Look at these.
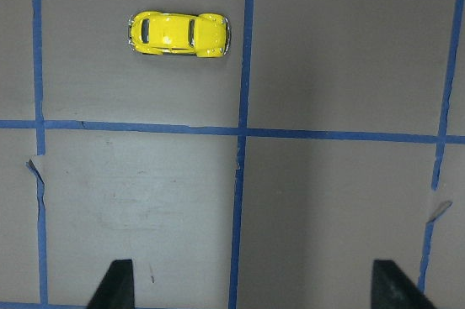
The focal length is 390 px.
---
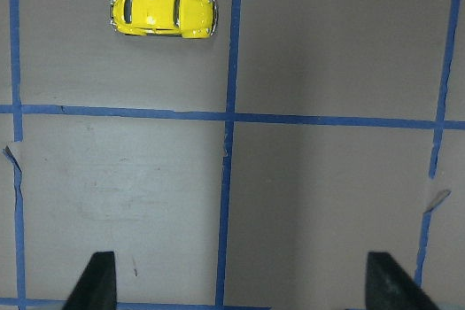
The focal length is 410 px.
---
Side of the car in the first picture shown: left.
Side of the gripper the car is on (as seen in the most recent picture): left
